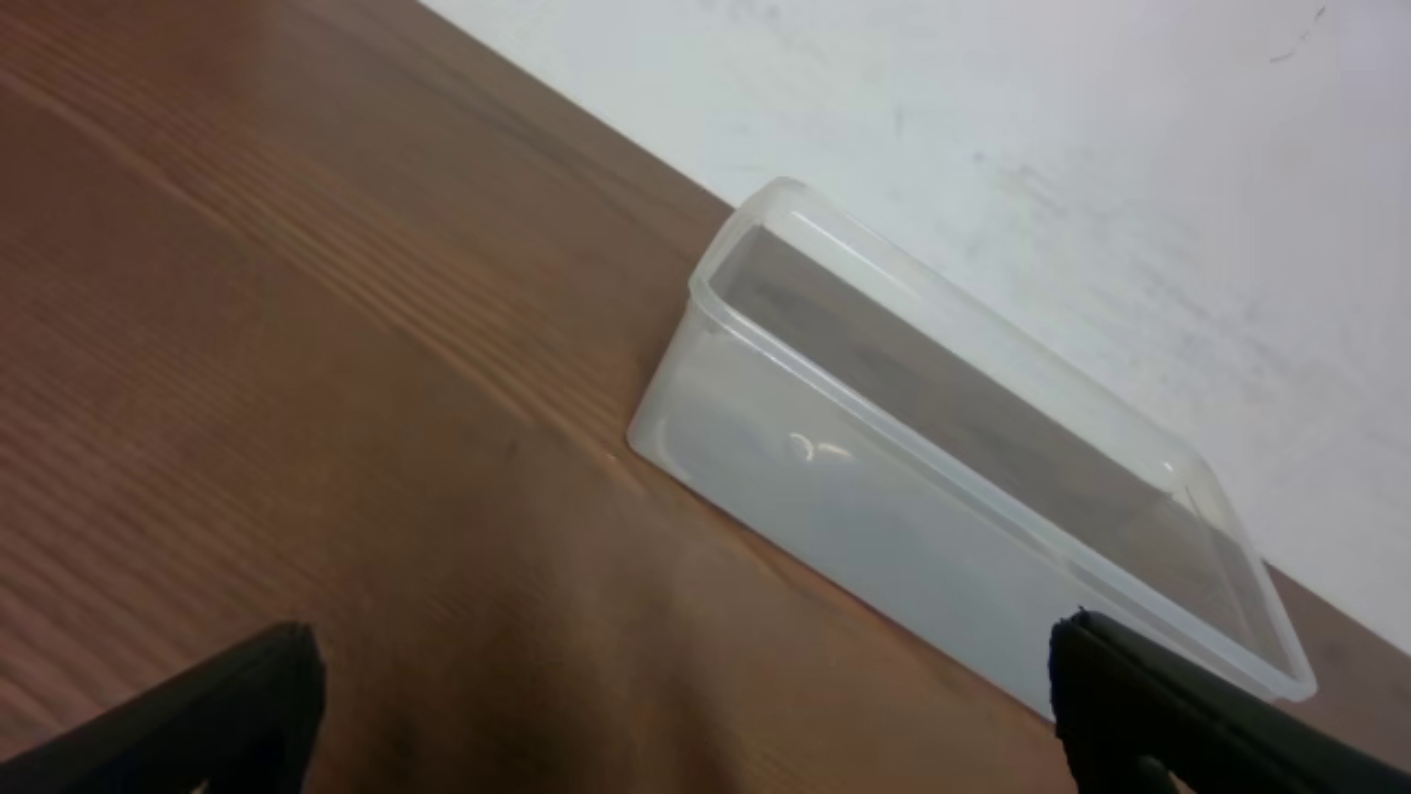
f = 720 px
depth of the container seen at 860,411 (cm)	27.8
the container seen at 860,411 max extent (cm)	29.6
